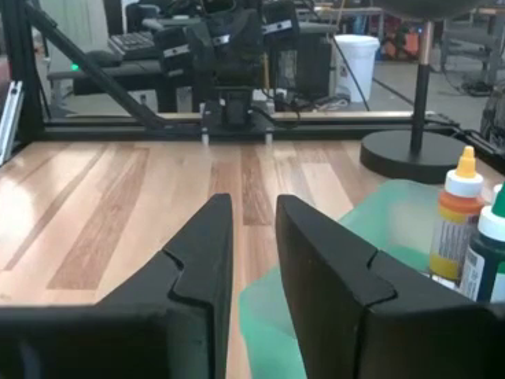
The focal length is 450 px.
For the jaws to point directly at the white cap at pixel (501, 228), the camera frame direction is down.
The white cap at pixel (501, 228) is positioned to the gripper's right.
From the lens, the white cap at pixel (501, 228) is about 30 cm away.
